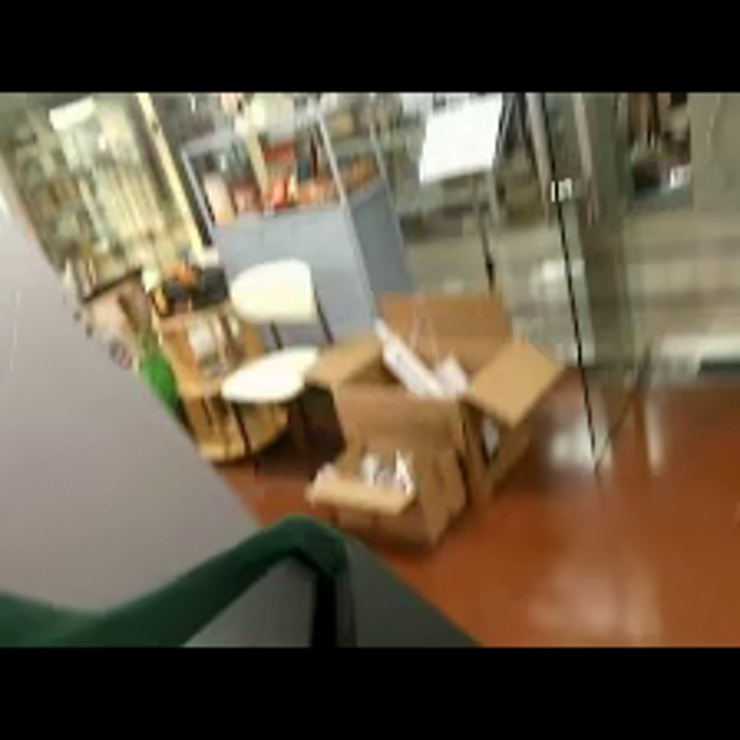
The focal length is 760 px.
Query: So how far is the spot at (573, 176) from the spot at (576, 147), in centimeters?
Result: 8.8 centimeters or so.
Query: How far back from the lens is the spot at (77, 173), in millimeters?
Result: It's 4298 millimeters away.
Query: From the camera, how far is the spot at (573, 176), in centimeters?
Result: 235.4 centimeters, roughly.
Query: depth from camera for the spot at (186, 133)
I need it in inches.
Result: 142.8 inches or so.
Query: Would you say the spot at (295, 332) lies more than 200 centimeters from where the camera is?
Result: Yes
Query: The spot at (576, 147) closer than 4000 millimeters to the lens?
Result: Yes
